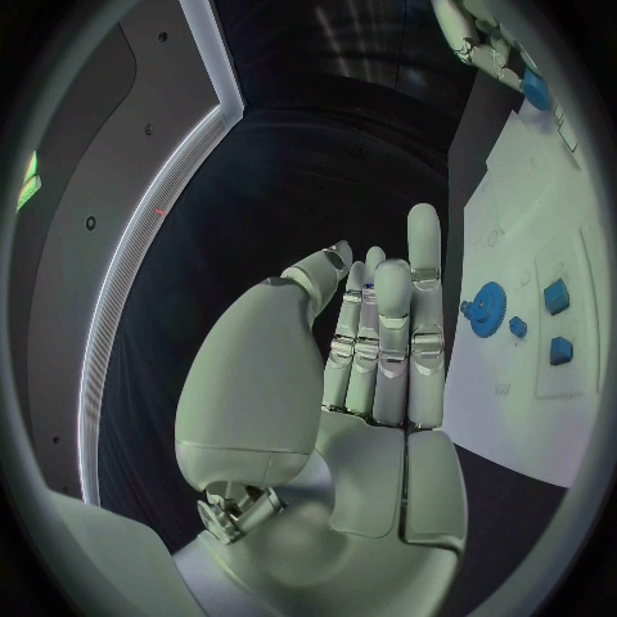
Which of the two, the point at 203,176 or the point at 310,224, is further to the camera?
the point at 203,176

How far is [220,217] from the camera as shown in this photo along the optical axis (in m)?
0.83

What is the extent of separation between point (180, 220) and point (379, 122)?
1367 mm

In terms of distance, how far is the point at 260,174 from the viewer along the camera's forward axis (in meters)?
0.84

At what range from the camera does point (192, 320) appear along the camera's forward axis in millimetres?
752

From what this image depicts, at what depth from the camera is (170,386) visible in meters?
0.71

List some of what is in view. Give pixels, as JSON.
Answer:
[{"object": "board", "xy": [553, 325]}]

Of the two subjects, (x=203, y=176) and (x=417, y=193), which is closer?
(x=417, y=193)

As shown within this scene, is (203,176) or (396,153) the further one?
(203,176)

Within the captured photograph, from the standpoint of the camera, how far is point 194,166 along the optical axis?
38.51 inches

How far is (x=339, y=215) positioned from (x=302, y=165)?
0.34m

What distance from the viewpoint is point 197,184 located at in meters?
0.95

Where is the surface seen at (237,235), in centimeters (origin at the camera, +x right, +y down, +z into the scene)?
(-36.2, -29.2, 78.6)

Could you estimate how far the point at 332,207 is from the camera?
0.72 m

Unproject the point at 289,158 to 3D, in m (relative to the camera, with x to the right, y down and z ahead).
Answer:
(-0.115, -0.668, 0.822)

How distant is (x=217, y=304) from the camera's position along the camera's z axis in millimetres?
737

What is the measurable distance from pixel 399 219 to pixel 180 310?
1.12 m

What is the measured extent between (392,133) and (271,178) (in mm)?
744
